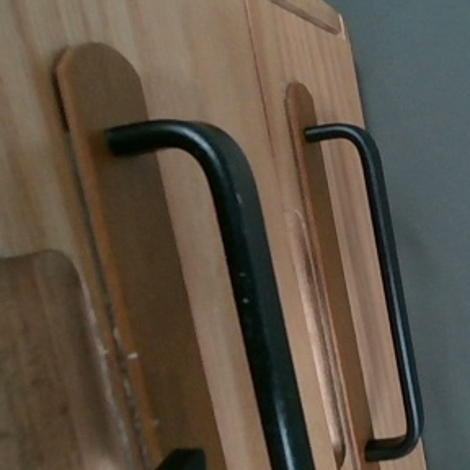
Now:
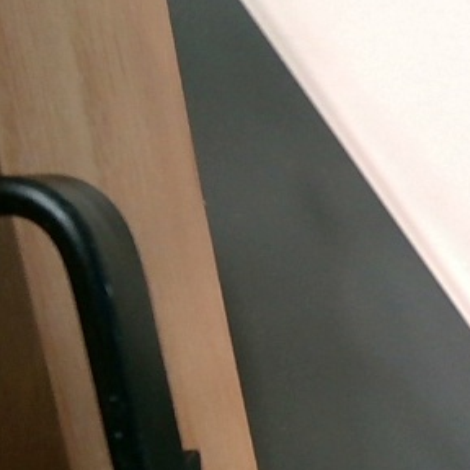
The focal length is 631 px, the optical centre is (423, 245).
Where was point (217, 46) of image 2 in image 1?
out of view
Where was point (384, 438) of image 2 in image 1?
out of view
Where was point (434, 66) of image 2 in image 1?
out of view
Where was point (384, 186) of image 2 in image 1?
out of view
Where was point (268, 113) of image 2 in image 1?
out of view
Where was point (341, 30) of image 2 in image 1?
out of view
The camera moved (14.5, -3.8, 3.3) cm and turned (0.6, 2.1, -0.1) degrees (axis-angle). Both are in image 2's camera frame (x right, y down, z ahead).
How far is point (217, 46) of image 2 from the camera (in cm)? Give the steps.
Match in image 1: out of view, so can't triangulate
Estimated depth ≈ 37.2 cm
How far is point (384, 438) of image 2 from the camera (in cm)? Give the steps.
Match in image 1: out of view, so can't triangulate
Estimated depth ≈ 39.9 cm
